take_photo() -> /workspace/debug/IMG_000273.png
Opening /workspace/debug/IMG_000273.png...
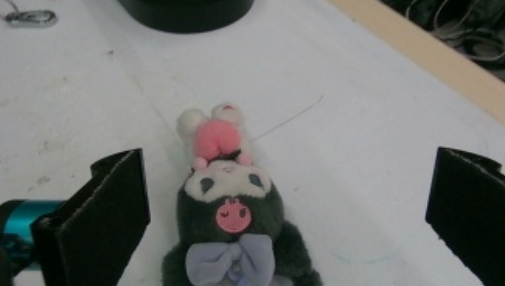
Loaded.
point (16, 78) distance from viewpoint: 12.2 inches
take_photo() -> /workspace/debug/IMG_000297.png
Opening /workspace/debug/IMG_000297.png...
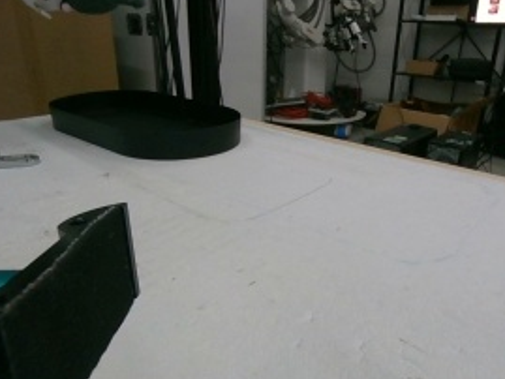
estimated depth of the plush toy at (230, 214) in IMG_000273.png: 7.3 inches
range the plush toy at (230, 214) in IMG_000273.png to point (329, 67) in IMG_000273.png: 8.1 inches
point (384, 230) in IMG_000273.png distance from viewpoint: 9.2 inches
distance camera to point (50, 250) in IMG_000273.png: 2.4 inches
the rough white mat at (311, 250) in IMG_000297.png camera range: 10.3 inches
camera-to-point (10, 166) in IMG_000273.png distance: 10.0 inches
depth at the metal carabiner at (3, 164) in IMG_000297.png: 16.3 inches
